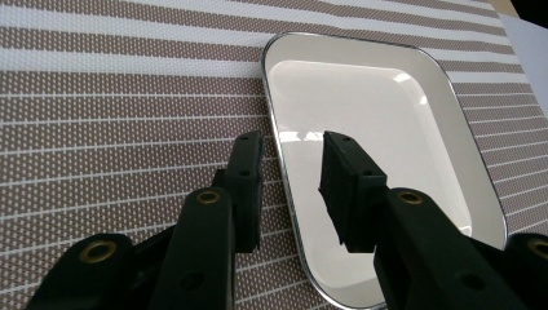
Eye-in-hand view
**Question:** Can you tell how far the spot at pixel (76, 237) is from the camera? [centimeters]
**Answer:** I'd estimate 10.6 cm.

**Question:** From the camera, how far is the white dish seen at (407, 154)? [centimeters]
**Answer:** The camera is 18.5 cm from the white dish seen at (407, 154).

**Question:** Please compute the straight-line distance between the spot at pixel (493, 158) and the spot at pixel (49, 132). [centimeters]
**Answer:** It's about 28.6 cm.

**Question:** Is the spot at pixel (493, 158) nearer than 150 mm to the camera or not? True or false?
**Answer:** false

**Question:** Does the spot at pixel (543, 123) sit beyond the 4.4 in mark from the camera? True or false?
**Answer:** true

